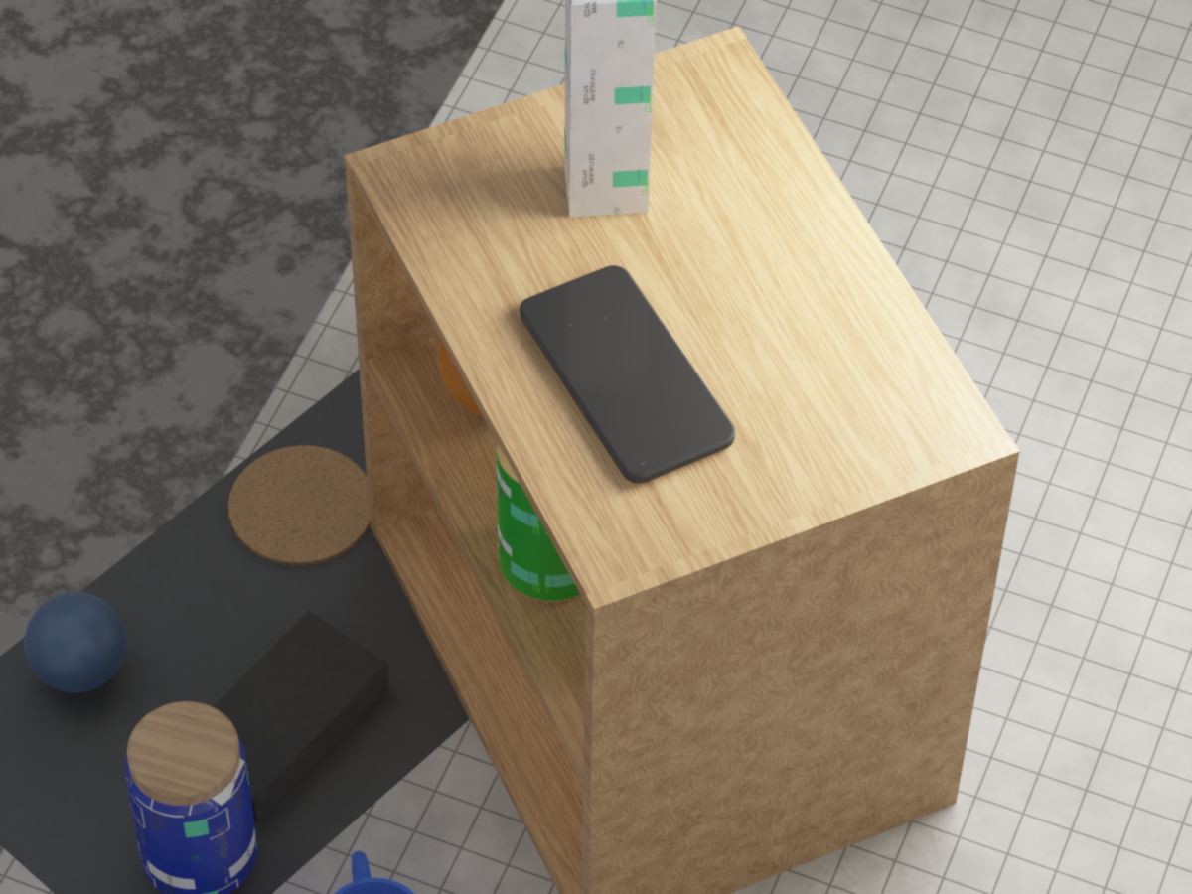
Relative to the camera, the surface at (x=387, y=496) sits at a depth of 7.8 ft.
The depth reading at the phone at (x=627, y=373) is 6.5 ft.
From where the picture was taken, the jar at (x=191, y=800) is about 7.0 ft away.
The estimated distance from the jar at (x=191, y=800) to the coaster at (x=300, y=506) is 1.1 ft.
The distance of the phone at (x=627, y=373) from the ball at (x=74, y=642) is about 1.6 ft.
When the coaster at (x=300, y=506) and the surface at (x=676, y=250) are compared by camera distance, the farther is the coaster at (x=300, y=506).
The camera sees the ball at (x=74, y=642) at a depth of 7.4 ft.
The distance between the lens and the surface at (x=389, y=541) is 7.8 ft.
